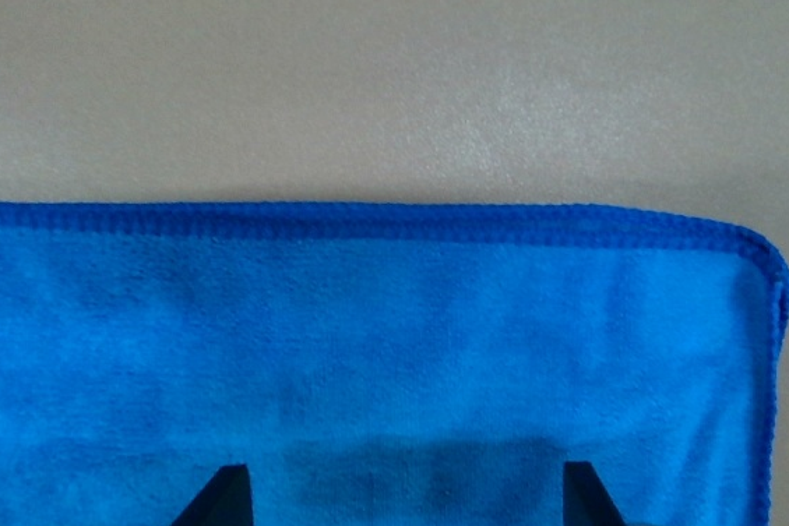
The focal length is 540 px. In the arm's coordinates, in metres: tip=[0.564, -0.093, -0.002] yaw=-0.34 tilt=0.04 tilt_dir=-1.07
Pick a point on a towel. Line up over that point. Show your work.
Towel: at (404, 366)
Going straight down, the gripper lands at: (407, 475)
Offset right in the picture ≈ 0.000 m
Offset up in the picture ≈ 0.036 m
Picture right, in the arm's axes = (cos(yaw), sin(yaw)) = (cos(-0.34), sin(-0.34)) = (0.943, -0.333)
Picture up, in the arm's axes = (-sin(yaw), cos(yaw)) = (0.333, 0.943)
Move = offset right · picture right + offset up · picture up = 0.000 · (0.943, -0.333) + 0.036 · (0.333, 0.943) = (0.012, 0.034) m
Goal = tip + move = (0.564, -0.093) + (0.012, 0.034) = (0.576, -0.059) m
Distance to move = √(0.012² + 0.034²) = 0.036 m
Lined up to begin with (within 0.02 m)? 0.036 ≥ 0.02, so no
